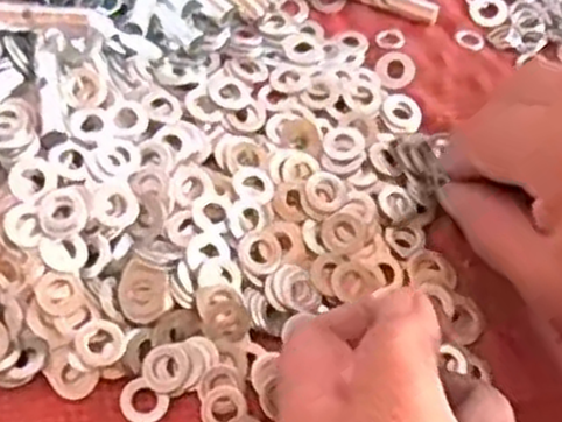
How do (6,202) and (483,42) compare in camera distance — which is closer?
(6,202)

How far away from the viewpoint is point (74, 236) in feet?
0.99

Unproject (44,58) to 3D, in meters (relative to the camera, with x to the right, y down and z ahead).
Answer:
(-0.085, -0.055, 0.321)

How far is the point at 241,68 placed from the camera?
358mm

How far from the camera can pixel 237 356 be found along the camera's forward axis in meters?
0.30

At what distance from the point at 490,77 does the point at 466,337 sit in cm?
10.8

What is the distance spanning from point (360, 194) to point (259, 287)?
5.2cm

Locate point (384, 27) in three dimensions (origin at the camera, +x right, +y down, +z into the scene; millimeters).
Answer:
(43, -77, 380)

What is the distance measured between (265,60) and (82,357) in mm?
143

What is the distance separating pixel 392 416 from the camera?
216mm

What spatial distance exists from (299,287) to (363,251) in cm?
3.1

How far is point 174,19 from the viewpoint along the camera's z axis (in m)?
0.36

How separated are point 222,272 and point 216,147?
5.0 centimetres

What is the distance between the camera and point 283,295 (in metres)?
0.31

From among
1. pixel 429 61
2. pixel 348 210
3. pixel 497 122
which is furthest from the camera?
pixel 429 61

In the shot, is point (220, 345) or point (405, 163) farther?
point (405, 163)

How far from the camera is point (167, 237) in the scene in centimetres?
31.1

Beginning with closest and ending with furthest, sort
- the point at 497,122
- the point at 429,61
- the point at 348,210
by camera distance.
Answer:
the point at 497,122 → the point at 348,210 → the point at 429,61

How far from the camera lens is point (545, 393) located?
31.4cm

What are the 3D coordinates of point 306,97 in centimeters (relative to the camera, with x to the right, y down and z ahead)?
(1.0, -4.5, 35.3)

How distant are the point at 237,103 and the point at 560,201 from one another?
132mm

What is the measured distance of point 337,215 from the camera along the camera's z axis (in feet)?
1.07
